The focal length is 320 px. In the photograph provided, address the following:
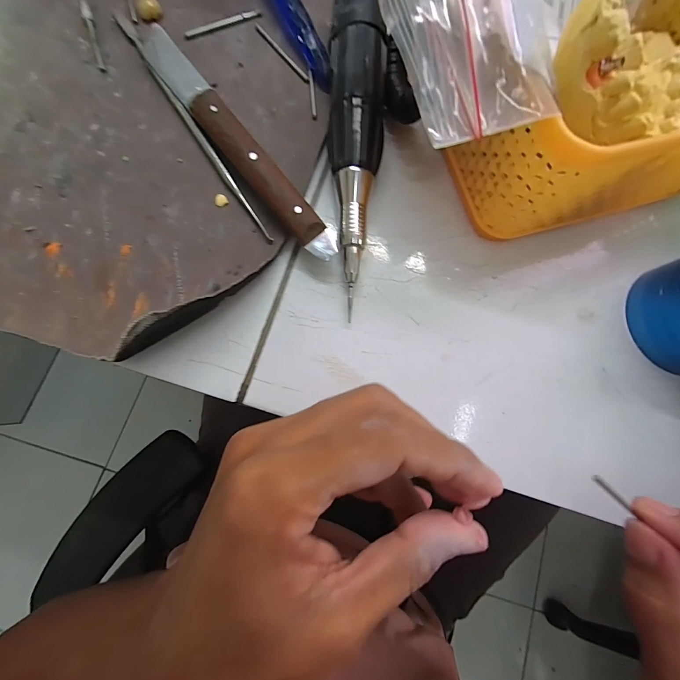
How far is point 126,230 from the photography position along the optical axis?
0.151 m

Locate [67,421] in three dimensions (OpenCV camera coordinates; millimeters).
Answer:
(-849, 254, 990)

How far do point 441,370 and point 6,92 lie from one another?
0.833 ft

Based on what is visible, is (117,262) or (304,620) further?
(117,262)

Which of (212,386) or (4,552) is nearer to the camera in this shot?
(212,386)

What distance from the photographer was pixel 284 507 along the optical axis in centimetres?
8.5

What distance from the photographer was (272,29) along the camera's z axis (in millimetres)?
177

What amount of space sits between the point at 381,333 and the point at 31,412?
3.797ft

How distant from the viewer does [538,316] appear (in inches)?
6.38

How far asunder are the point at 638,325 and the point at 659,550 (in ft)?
0.329

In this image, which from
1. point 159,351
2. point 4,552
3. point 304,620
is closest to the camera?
point 304,620

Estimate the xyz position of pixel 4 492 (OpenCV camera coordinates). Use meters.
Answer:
(-1.057, 0.480, 1.002)

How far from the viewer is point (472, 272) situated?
16.5 cm

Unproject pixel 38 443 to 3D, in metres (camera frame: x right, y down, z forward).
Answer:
(-0.863, 0.296, 0.910)

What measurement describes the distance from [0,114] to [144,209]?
0.085 meters

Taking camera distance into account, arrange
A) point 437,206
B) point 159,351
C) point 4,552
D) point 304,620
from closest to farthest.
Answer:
point 304,620, point 159,351, point 437,206, point 4,552

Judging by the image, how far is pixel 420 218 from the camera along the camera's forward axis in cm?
16.7

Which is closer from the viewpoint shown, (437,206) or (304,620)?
(304,620)

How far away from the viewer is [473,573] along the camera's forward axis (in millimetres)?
441

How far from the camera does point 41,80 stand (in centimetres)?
16.1

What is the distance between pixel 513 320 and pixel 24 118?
0.261m

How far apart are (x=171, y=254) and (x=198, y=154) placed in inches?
2.15

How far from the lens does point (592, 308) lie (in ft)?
0.539
